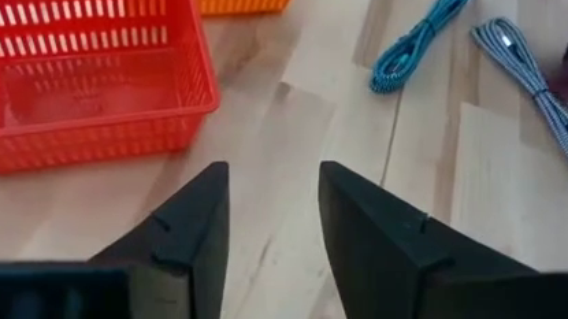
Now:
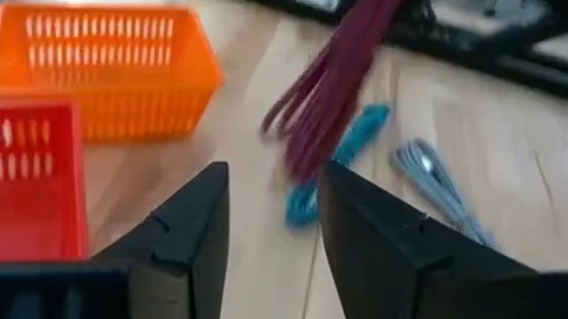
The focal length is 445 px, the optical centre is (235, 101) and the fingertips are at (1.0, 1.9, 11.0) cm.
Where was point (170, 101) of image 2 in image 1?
out of view
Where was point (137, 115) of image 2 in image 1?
out of view
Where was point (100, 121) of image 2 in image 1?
out of view
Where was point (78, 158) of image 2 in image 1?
[199, 26]
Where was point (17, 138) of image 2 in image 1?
[139, 11]
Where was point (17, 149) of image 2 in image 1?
[139, 21]
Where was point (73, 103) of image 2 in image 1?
out of view
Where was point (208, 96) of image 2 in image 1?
out of view
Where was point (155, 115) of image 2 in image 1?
out of view
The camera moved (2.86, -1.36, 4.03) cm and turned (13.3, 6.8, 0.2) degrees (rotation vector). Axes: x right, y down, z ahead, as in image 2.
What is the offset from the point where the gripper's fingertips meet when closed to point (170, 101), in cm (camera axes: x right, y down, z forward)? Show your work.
Same point in image 1: out of view, so can't triangulate
Depth by eye ≈ 31.5 cm
Right of the camera = (x - centre x) · depth / focal length = (170 - 235) · 31.5 / 445 = -4.6 cm
Down from the camera = (y - centre y) · depth / focal length = (101 - 101) · 31.5 / 445 = 0.0 cm
From the fingertips = (right, down, depth) - fingertips = (-4.6, 0.0, 31.5) - (1.0, 1.9, 11.0) = (-5.6, -1.9, 20.5) cm
Between the fingers? no
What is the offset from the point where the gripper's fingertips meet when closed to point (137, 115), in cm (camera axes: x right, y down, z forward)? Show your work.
Same point in image 1: out of view, so can't triangulate
Depth by eye ≈ 31.8 cm
Right of the camera = (x - centre x) · depth / focal length = (137 - 235) · 31.8 / 445 = -7.0 cm
Down from the camera = (y - centre y) · depth / focal length = (115 - 101) · 31.8 / 445 = 1.0 cm
From the fingertips = (right, down, depth) - fingertips = (-7.0, 1.0, 31.8) - (1.0, 1.9, 11.0) = (-8.0, -0.9, 20.8) cm
Between the fingers? no
